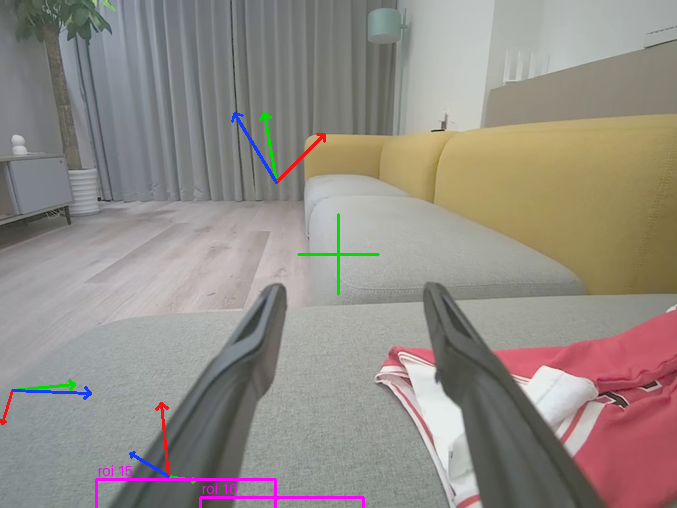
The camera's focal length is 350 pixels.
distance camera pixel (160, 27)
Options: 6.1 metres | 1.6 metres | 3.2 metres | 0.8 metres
3.2 metres
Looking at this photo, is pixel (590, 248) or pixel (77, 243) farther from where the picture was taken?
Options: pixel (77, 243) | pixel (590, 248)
pixel (77, 243)
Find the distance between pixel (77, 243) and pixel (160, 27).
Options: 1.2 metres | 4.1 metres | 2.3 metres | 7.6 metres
2.3 metres
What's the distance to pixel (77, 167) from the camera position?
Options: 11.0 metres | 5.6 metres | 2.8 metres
2.8 metres
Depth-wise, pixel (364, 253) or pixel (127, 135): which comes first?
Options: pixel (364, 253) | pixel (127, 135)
pixel (364, 253)
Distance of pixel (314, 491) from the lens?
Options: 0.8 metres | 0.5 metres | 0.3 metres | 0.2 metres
0.2 metres
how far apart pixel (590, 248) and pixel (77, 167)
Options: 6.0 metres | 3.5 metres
3.5 metres
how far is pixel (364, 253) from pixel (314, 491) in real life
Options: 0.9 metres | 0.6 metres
0.6 metres
